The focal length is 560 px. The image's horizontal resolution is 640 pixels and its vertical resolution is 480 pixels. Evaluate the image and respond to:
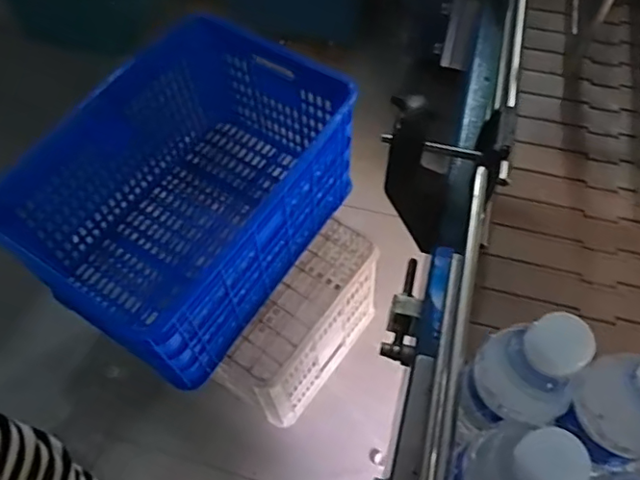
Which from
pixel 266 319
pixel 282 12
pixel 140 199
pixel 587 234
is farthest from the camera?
pixel 282 12

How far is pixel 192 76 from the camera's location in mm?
1253

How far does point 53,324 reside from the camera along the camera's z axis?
1.460 meters

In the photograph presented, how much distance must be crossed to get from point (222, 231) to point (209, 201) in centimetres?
8.3

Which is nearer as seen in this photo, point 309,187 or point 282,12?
point 309,187

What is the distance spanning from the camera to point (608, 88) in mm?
664

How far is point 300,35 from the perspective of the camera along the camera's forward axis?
1926mm

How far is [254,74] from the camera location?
1.186m

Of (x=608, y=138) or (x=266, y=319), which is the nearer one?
(x=608, y=138)

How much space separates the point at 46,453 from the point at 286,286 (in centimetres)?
82.2

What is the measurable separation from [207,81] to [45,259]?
534 mm

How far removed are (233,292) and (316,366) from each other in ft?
1.292

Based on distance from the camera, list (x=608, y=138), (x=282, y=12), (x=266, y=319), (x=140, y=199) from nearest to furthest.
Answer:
(x=608, y=138) < (x=266, y=319) < (x=140, y=199) < (x=282, y=12)

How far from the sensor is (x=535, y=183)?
592 millimetres

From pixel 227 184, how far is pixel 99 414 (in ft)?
2.128

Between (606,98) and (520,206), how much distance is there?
0.194 m

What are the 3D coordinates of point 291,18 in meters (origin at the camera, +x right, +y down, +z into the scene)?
(-0.097, -0.742, 1.883)

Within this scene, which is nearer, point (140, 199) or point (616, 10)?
point (616, 10)

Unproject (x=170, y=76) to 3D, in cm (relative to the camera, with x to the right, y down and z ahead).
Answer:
(-31.9, -34.9, 119.7)

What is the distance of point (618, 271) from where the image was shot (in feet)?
1.796

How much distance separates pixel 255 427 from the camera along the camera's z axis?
4.550ft

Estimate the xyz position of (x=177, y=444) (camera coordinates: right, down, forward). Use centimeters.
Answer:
(-35.1, 50.5, 138.5)

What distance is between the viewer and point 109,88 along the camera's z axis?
1064 millimetres
